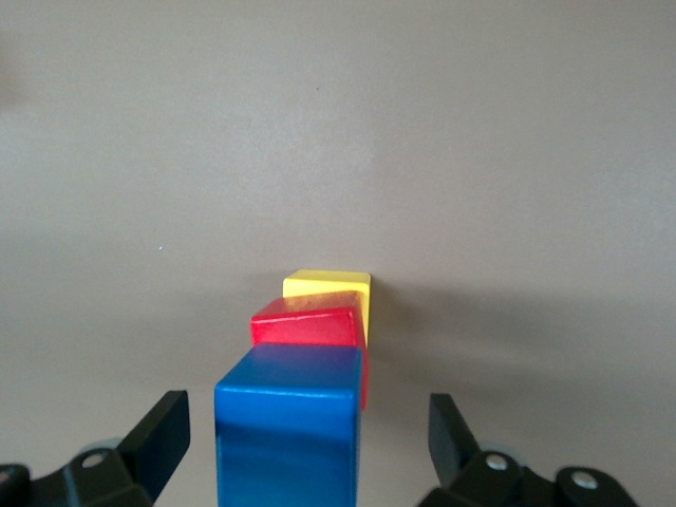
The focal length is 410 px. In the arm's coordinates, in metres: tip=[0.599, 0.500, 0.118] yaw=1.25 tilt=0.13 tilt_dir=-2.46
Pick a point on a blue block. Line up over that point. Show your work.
Blue block: pixel (287, 401)
Spot straight below the gripper: (313, 403)
Offset right in the image ≈ -0.005 m
Offset up in the image ≈ 0.011 m
Image right, in the arm's axes = (cos(yaw), sin(yaw)) = (cos(1.25), sin(1.25)) = (0.315, 0.949)
Image up, in the arm's axes = (-sin(yaw), cos(yaw)) = (-0.949, 0.315)
Move = offset right × image right + offset up × image up = -0.005 × (0.315, 0.949) + 0.011 × (-0.949, 0.315) = (-0.012, -0.001) m
New position = tip + move = (0.599, 0.500) + (-0.012, -0.001) = (0.587, 0.499) m
Distance to move = √((-0.012)² + (-0.001)²) = 0.012 m
Lined up before the move (within 0.02 m)? 0.012 < 0.02, so yes
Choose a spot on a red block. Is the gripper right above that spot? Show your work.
Red block: pixel (315, 319)
Spot straight below the gripper: (313, 403)
Offset right in the image ≈ -0.002 m
Offset up in the image ≈ 0.030 m
Image right, in the arm's axes = (cos(yaw), sin(yaw)) = (cos(1.25), sin(1.25)) = (0.315, 0.949)
Image up, in the arm's axes = (-sin(yaw), cos(yaw)) = (-0.949, 0.315)
Move = offset right × image right + offset up × image up = -0.002 × (0.315, 0.949) + 0.030 × (-0.949, 0.315) = (-0.029, 0.008) m
New position = tip + move = (0.599, 0.500) + (-0.029, 0.008) = (0.570, 0.508) m
Distance to move = √((-0.029)² + 0.008²) = 0.030 m
Lined up (within 0.02 m)? 0.030 ≥ 0.02, so no
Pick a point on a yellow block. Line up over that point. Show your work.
Yellow block: pixel (306, 282)
Spot straight below the gripper: (313, 403)
Offset right in the image ≈ -0.014 m
Offset up in the image ≈ 0.042 m
Image right, in the arm's axes = (cos(yaw), sin(yaw)) = (cos(1.25), sin(1.25)) = (0.315, 0.949)
Image up, in the arm's axes = (-sin(yaw), cos(yaw)) = (-0.949, 0.315)
Move = offset right × image right + offset up × image up = -0.014 × (0.315, 0.949) + 0.042 × (-0.949, 0.315) = (-0.044, 0.000) m
New position = tip + move = (0.599, 0.500) + (-0.044, 0.000) = (0.555, 0.500) m
Distance to move = √((-0.044)² + 0.000²) = 0.044 m
Lined up before the move (within 0.02 m)? 0.044 ≥ 0.02, so no
